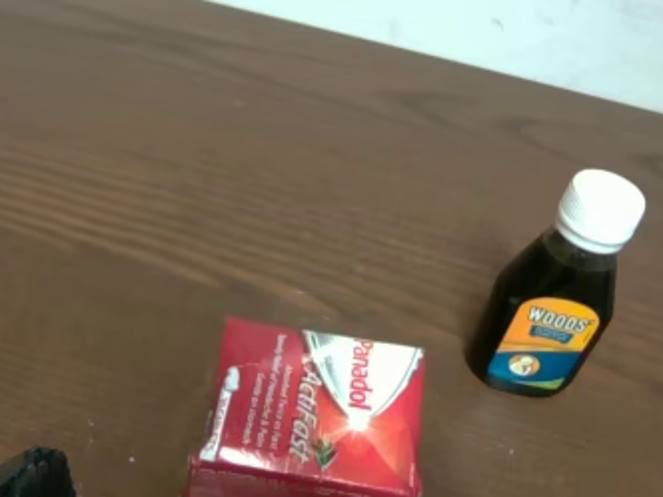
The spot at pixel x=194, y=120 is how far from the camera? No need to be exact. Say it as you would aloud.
eighteen inches
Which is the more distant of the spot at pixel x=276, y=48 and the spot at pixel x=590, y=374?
the spot at pixel x=276, y=48
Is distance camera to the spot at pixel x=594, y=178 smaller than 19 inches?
yes
